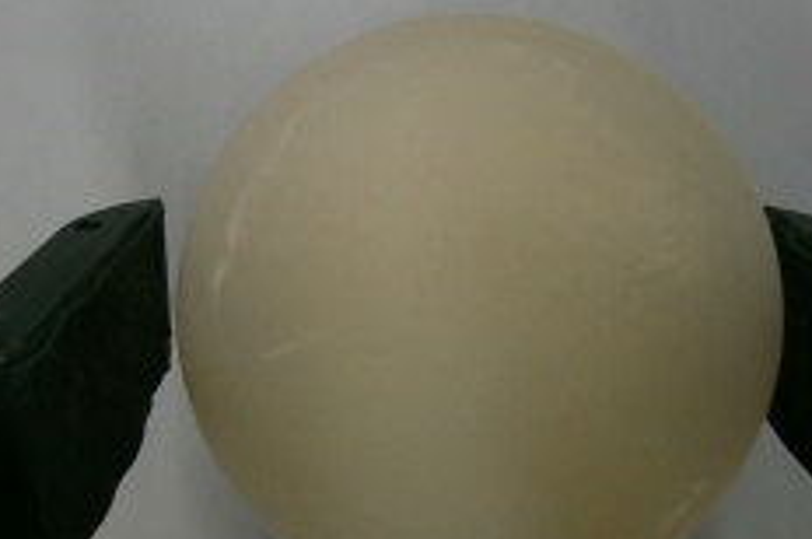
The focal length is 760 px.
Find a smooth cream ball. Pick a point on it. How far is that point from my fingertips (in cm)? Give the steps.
Where the fingertips would meet: pixel (436, 229), depth ≈ 11.2 cm
Smooth cream ball: pixel (477, 295), depth ≈ 7.5 cm
Forward = object depth - fingertip depth = 7.5 - 11.2 = -3.7 cm
Right of the fingertips ≈ 0.1 cm
Down from the fingertips ≈ 0.4 cm
Total distance = √(forward² + right² + down²) = √((-3.7)² + 0.1² + 0.4²) = 3.7 cm
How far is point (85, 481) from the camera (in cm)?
7.0
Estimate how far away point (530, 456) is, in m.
0.075
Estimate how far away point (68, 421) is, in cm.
6.7
